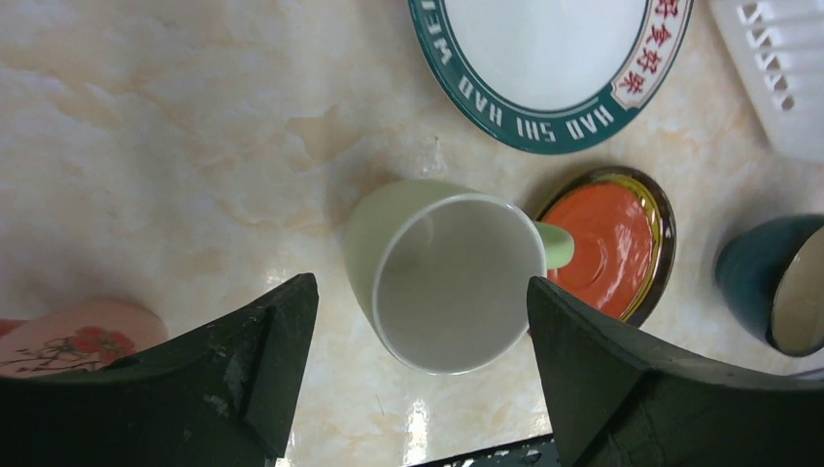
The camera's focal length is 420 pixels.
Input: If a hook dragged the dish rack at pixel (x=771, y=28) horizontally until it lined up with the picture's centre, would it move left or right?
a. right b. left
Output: b. left
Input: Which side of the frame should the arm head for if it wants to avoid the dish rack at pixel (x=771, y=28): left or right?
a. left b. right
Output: a. left
